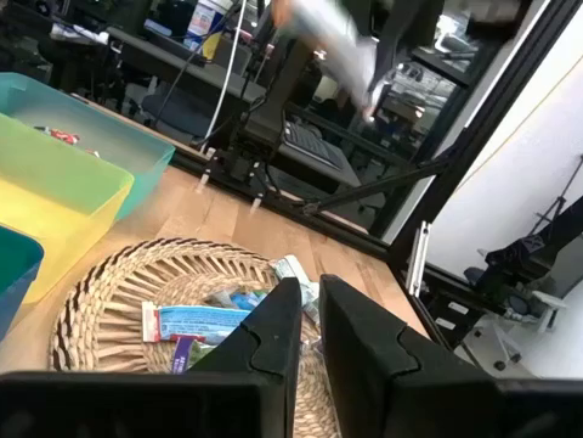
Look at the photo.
the spot at (202, 43) depth value: 119.1 centimeters
viewer distance to the spot at (372, 168): 286.3 centimeters
the spot at (226, 260)/the spot at (209, 318) closer to camera: the spot at (209, 318)
